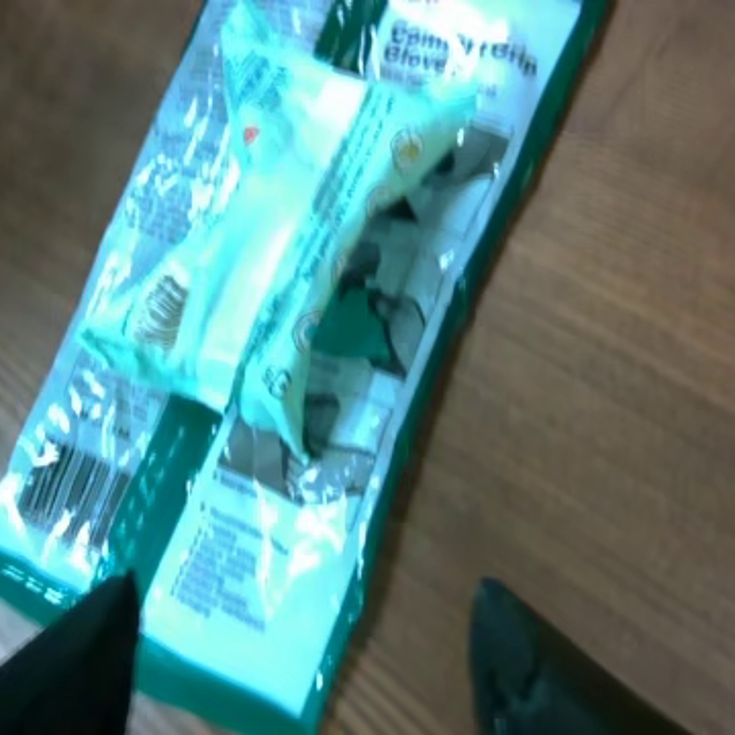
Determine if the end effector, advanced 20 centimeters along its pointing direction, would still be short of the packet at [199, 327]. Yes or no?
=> No.
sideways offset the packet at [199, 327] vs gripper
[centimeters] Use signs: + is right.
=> -3.0
